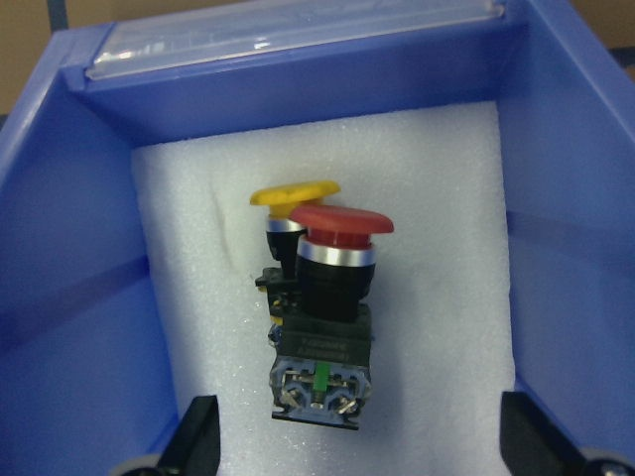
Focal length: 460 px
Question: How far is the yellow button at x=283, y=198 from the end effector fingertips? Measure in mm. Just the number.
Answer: 82

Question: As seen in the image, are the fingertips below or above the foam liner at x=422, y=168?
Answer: below

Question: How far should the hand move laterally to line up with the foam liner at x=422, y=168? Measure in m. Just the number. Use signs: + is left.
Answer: -0.034

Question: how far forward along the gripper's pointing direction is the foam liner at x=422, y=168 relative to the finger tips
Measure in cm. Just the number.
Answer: 6.2

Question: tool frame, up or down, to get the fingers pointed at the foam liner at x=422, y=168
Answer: up

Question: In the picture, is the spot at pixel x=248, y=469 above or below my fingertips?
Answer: below

